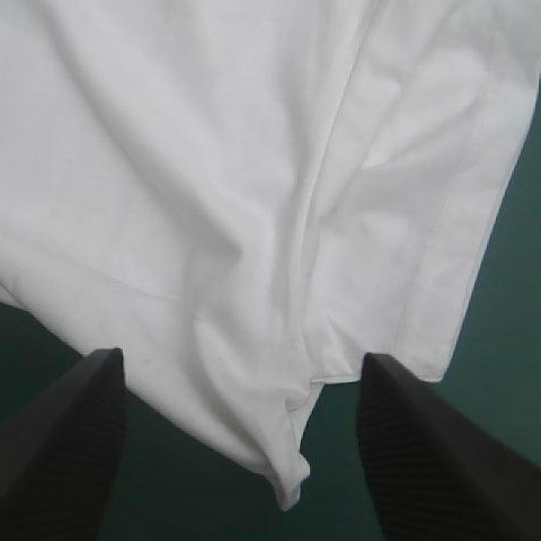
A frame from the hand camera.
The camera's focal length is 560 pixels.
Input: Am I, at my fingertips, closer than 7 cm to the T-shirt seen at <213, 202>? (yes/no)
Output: no
